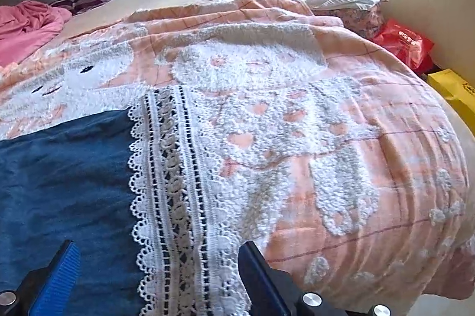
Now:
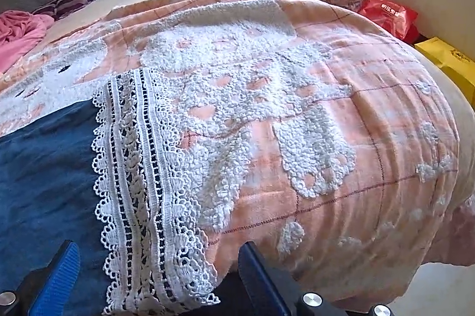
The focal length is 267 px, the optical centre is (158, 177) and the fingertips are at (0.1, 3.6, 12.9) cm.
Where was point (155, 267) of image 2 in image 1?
[198, 296]
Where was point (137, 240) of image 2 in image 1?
[175, 265]
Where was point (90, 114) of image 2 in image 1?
[124, 127]
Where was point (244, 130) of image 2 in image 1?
[284, 165]
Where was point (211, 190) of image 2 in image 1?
[251, 222]
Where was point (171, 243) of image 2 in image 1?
[216, 275]
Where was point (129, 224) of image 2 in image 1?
[168, 248]
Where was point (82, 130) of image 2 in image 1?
[115, 143]
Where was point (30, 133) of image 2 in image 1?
[55, 137]
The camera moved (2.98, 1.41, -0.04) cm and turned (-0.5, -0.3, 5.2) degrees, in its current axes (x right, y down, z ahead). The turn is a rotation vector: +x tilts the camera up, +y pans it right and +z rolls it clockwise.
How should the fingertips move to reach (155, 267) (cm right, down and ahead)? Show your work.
Match in image 1: (198, 296)
Lens distortion: too large to triangulate
Estimated depth ≈ 13.4 cm
Right of the camera ≈ -0.2 cm
Down from the camera ≈ 4.7 cm
Offset = (right, down, depth) - fingertips = (-0.2, 4.7, 13.4) - (0.1, 3.6, 12.9) = (-0.3, 1.1, 0.5) cm
Is that point where the fingertips would close? maybe
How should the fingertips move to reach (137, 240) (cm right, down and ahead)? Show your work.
Match in image 1: (175, 265)
Lens distortion: small
Without the rotation = (175, 265) rotated by (0.5, 0.3, -5.2) degrees = (184, 261)
Shift in x = 184 - 137 = 47 px
Pixels from centre = 184 - 158 = 26 px
Depth = (focal length * move right - pixels from centre * move ahead) / shift = (267 * 2.98 - 26 * (-0.04)) / 47 = (795.66 - (-1.04)) / 47 = 796.7 / 47 = 17.0 cm
Right of the camera = (x - centre x) * depth / focal length = (137 - 158) * 17.0 / 267 = -1.3 cm
Down from the camera = (y - centre y) * depth / focal length = (240 - 177) * 17.0 / 267 = 4.0 cm
Offset = (right, down, depth) - fingertips = (-1.3, 4.0, 17.0) - (0.1, 3.6, 12.9) = (-1.4, 0.4, 4.1) cm
Is that point where the fingertips would close? no
